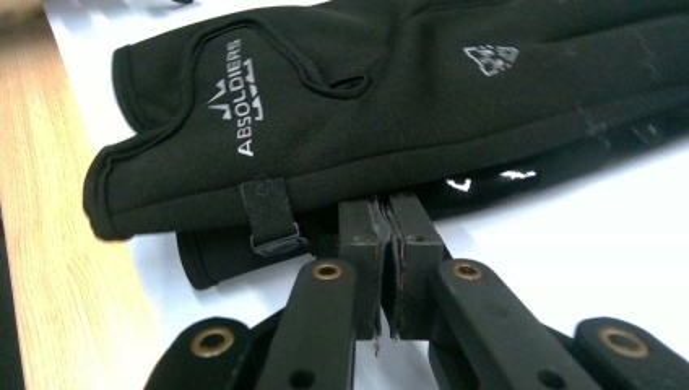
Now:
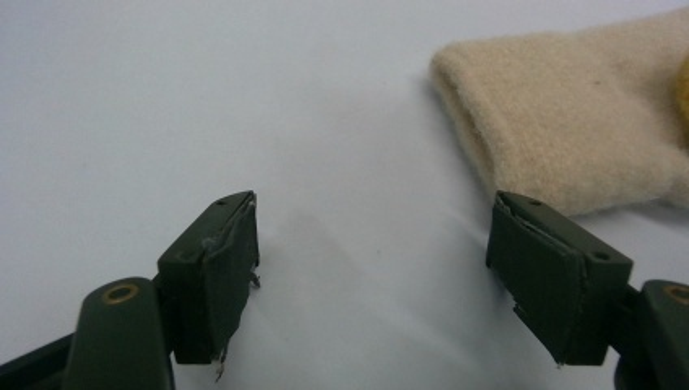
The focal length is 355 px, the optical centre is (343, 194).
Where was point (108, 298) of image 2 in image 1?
on the gripper
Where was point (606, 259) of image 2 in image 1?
on the gripper
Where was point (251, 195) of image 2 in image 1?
on the gripper
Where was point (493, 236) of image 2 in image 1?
on the gripper
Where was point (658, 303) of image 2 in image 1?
on the gripper
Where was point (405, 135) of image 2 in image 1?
out of view
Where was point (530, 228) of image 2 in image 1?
on the gripper
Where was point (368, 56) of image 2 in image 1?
out of view
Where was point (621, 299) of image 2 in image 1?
on the gripper
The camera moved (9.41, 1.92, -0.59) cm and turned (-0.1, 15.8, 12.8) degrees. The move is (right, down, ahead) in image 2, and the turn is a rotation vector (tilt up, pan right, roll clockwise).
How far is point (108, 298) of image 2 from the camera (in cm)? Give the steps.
In image 1: it moves with the camera, so can't triangulate
Depth ~ 6.1 cm
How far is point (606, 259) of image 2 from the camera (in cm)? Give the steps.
In image 1: it moves with the camera, so can't triangulate
Depth ~ 6.3 cm
